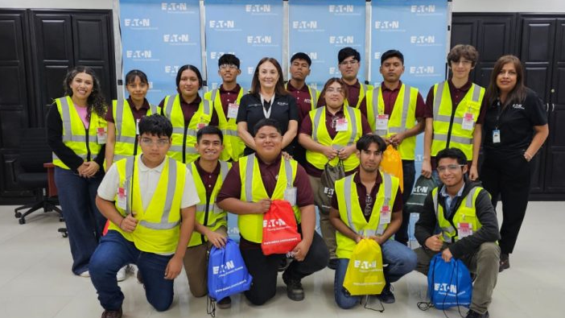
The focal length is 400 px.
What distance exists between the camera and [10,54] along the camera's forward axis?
513 centimetres

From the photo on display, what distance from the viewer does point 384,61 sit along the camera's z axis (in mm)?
3260

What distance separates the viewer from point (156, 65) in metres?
4.17

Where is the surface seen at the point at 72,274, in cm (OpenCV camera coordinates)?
(-171, 93, 322)

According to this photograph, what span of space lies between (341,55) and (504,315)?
7.47 ft

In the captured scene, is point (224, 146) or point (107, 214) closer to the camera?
point (107, 214)

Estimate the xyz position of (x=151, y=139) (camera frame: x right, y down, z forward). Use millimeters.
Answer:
(-774, -114, 2344)

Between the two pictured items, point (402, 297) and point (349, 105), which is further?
point (349, 105)

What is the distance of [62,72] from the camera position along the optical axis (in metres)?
5.17

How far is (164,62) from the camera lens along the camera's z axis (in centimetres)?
417

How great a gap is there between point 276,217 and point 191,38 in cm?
247

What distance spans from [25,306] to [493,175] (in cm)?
361

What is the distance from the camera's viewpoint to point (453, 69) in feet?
10.1

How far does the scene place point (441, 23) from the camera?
4.26m

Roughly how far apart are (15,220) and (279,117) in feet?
12.3

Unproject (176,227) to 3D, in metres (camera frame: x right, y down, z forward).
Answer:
(-0.66, 0.43, 2.48)

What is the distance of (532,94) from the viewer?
3.04 metres

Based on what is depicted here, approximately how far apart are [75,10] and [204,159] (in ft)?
12.2

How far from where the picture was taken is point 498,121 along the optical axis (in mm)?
3098

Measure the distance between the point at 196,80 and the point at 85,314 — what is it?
1814mm
